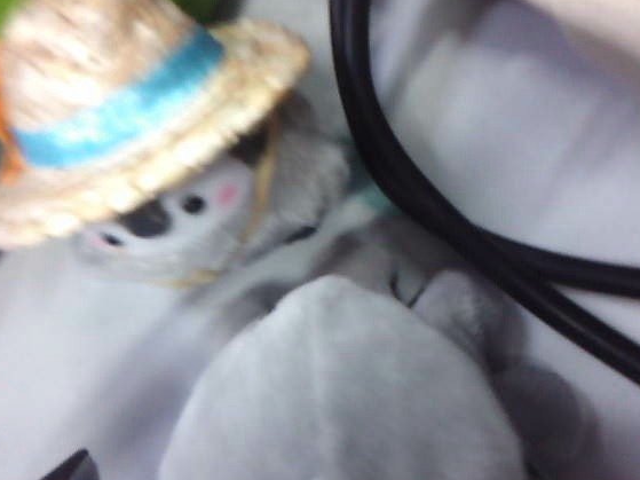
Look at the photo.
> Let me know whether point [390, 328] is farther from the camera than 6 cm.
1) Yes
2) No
1) Yes
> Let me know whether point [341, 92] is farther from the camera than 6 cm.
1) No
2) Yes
2) Yes
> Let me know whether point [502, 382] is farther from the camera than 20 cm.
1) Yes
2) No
2) No
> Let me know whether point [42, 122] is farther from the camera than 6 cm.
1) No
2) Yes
2) Yes
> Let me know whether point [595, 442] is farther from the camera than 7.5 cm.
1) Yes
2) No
1) Yes
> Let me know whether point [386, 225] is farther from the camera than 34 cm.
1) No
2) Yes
1) No
